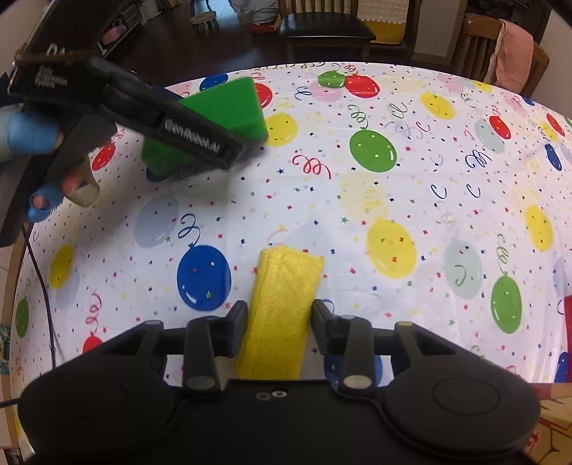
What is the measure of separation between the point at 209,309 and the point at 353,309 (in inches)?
3.99

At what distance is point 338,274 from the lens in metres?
0.184

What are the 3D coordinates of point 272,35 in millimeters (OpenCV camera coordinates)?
(-70, -1673, 1657)

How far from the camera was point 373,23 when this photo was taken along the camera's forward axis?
43.38 inches

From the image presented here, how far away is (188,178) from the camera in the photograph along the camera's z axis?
0.764 ft

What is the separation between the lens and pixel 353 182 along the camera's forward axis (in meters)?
0.212

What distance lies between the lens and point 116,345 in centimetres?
7.1

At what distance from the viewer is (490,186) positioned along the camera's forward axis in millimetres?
197

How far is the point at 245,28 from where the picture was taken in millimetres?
1745

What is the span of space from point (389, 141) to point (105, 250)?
0.289 metres

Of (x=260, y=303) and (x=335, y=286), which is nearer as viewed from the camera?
(x=260, y=303)

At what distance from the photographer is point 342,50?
4.289 feet

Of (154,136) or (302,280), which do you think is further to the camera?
(302,280)

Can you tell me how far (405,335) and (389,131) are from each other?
0.712 ft

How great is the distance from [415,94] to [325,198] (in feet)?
0.631

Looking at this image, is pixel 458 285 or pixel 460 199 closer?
pixel 458 285

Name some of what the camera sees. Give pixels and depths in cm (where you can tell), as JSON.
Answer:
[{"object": "pink cloth", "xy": [511, 54]}, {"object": "green sponge", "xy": [229, 104], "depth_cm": 19.3}, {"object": "balloon-print tablecloth", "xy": [393, 200], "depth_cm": 20.2}, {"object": "folded yellow cloth", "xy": [282, 304], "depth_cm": 13.8}]

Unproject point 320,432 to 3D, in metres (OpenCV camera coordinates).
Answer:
(0.008, 0.037, 0.042)
